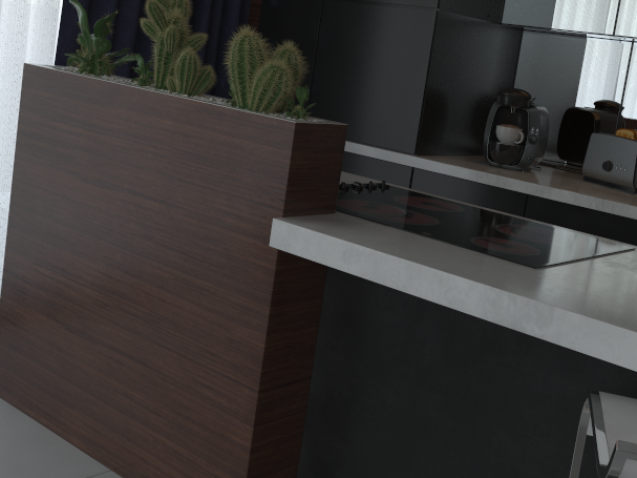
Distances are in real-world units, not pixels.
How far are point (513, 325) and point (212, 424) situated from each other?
2.76 feet

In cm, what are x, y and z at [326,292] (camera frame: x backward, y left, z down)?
(-213, -2, 12)

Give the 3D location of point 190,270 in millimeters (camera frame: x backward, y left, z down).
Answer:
(-2163, 297, 72)

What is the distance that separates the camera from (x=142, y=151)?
2251 millimetres

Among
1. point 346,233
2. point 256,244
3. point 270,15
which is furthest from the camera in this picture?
point 270,15

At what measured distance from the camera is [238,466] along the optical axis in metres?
2.10

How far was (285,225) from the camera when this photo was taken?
6.29 ft

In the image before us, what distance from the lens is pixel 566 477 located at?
1780 mm

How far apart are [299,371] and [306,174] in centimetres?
46

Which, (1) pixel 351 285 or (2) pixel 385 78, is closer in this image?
(1) pixel 351 285

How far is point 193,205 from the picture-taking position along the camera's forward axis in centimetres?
214

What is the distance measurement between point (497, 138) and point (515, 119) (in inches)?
5.1

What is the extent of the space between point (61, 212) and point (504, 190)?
1597 mm

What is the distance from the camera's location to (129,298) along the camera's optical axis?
2.31 m

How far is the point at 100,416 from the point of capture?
2419mm

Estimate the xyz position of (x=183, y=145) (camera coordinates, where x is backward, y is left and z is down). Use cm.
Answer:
(-215, 32, -22)

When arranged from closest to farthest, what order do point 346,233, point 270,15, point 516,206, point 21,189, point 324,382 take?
1. point 346,233
2. point 324,382
3. point 21,189
4. point 516,206
5. point 270,15

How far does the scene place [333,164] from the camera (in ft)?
6.73

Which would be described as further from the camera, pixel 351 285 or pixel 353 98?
pixel 353 98

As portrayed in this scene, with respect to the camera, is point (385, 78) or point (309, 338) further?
point (385, 78)

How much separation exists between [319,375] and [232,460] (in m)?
0.27

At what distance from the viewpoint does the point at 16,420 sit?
8.52 ft

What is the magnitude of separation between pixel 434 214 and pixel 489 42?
5.75ft
